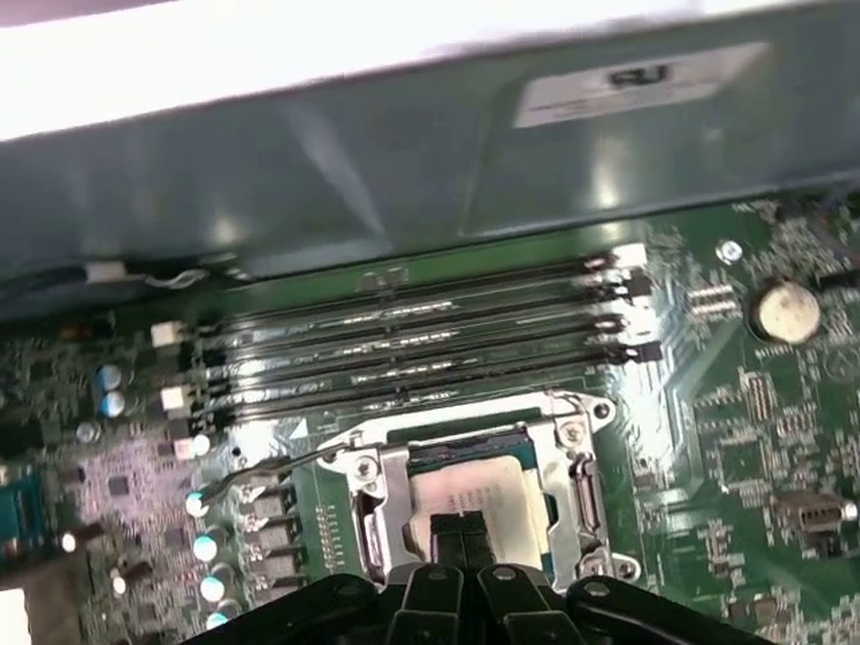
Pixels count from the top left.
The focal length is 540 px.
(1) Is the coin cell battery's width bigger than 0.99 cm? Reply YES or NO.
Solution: YES.
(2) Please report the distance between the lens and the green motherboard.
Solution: It's about 18.2 cm away.
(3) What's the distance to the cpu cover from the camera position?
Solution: Around 17.4 cm.
